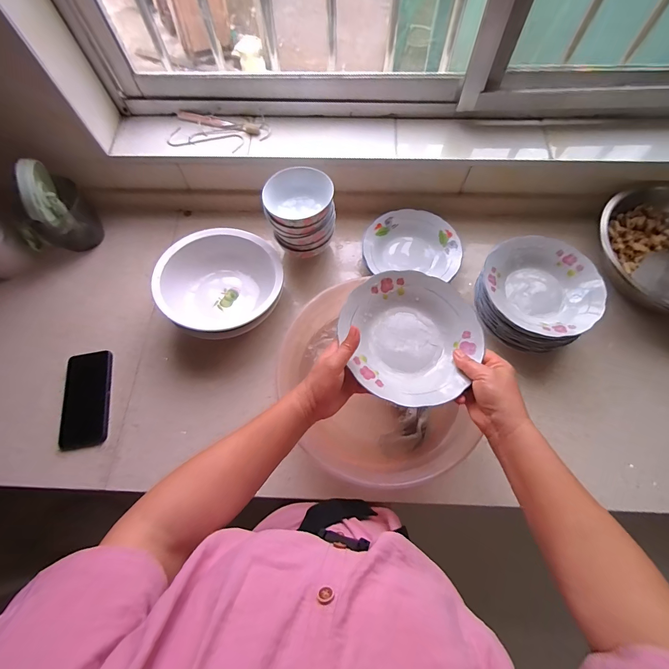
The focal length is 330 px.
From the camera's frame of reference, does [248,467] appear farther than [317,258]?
No

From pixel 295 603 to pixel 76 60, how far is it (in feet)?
2.958

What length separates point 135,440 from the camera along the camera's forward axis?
0.591m

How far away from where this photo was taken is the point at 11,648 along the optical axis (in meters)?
0.206

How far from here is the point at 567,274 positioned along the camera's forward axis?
589mm

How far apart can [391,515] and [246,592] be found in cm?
28.8

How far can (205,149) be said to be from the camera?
2.248 feet

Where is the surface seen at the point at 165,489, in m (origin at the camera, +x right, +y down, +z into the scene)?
(-0.170, 0.156, 0.334)

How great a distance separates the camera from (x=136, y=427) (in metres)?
0.595

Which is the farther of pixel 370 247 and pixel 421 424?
pixel 370 247

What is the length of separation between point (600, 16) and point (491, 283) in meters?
0.539

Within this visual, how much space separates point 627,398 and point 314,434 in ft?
1.818

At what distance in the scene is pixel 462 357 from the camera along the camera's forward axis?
0.435 meters

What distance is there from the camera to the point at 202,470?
1.136 ft

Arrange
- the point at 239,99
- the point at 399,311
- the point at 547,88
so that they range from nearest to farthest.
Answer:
the point at 399,311, the point at 547,88, the point at 239,99

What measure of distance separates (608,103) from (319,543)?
908mm

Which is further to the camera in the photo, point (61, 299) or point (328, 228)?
point (61, 299)

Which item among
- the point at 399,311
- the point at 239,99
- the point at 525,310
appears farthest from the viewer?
the point at 239,99

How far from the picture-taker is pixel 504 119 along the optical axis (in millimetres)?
688

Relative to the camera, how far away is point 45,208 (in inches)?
25.02

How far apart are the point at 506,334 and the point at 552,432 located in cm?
18.3

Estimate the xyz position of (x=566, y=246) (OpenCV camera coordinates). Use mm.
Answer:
(417, -157, 595)

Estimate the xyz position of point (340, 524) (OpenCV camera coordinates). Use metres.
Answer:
(0.007, 0.237, 0.413)
